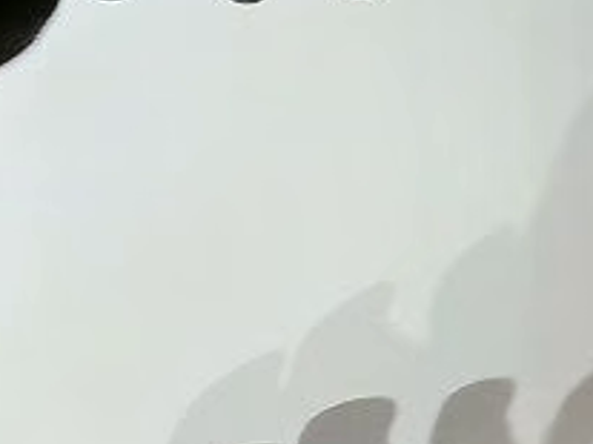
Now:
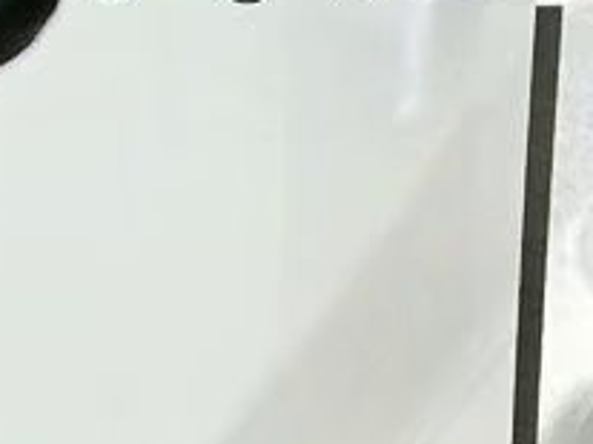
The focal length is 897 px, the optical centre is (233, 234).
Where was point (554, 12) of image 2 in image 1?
out of view
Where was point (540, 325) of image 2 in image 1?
out of view
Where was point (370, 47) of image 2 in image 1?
out of view
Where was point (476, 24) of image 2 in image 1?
out of view
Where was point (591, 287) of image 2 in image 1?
out of view
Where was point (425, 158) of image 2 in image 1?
out of view
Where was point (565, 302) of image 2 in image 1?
out of view
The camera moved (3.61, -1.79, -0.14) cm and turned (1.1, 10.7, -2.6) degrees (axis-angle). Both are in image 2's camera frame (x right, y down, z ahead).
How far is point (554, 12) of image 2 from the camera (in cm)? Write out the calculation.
In image 1: out of view, so can't triangulate
Depth ≈ 79.1 cm
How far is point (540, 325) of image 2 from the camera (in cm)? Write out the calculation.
In image 1: out of view, so can't triangulate
Depth ≈ 78.0 cm
